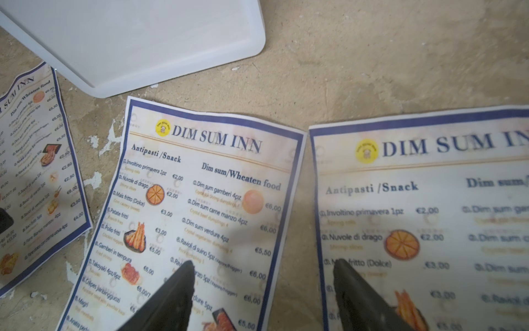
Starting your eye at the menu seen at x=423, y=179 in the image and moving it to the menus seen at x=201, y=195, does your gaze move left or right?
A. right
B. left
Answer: B.
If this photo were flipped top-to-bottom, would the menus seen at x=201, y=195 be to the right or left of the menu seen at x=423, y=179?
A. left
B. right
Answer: A.
